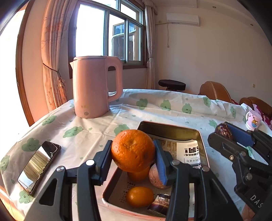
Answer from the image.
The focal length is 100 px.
Out of point [168, 64] and the tin tray @ [171, 130], the one further from the camera is point [168, 64].
The picture puts point [215, 141] at a depth of 0.084 meters.
Point [80, 121] appears at a camera distance of 0.320 meters.
Point [64, 52] sits 0.670 meters from the camera.
Measured from the camera, the closer of point [167, 133] and point [142, 136] is point [142, 136].
The distance between the camera and point [170, 58] comes out to 2.097 meters.
The actual distance between point [168, 64] and the tin tray @ [171, 130] is close to 2.461 meters.
